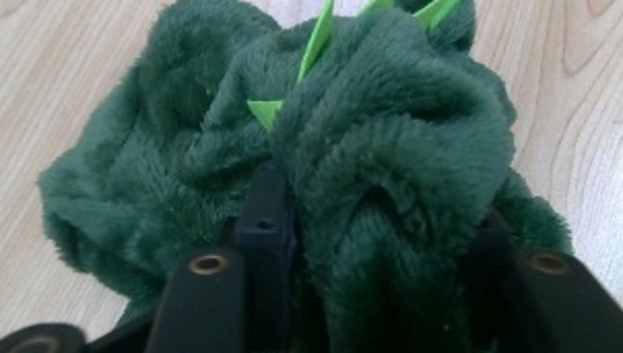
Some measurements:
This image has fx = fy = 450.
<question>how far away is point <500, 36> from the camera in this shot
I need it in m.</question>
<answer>0.183 m</answer>
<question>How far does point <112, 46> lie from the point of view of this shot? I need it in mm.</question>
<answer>183 mm</answer>
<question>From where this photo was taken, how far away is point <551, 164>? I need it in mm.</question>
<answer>177 mm</answer>
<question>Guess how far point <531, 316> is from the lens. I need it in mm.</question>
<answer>63 mm</answer>
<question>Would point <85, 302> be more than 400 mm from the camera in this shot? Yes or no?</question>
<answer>no</answer>
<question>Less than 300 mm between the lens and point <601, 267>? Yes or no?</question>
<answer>yes</answer>
